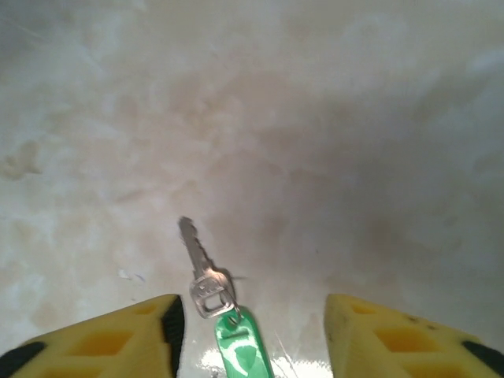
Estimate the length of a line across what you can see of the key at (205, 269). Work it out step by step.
Physical size ≈ 5.1 cm
Endpoints: (190, 218), (218, 314)
Size in pixels = √((218 - 190)² + (314 - 218)²) = 100 px
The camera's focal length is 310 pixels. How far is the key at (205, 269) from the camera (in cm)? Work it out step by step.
Distance = focal length · physical size / size in pixels = 310 · 5.1 / 100 = 15.8 cm
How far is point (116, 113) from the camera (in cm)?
19.3
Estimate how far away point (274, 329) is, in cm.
14.1
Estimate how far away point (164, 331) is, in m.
0.08
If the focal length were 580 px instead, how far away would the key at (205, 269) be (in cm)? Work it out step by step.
Distance = focal length · physical size / size in pixels = 580 · 5.1 / 100 = 29.6 cm
